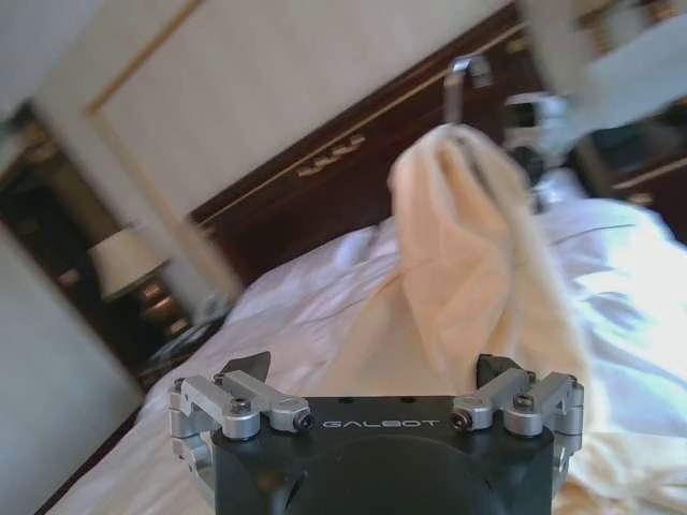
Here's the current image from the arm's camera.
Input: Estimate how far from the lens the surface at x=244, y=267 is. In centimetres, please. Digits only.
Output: 255.5
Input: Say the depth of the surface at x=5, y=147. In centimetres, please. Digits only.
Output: 280.7
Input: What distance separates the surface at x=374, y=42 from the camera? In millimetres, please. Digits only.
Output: 1813
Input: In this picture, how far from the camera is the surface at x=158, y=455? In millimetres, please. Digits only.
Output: 1285
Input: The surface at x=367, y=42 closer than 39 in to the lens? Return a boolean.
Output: False
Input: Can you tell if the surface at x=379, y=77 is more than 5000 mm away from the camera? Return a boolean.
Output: False
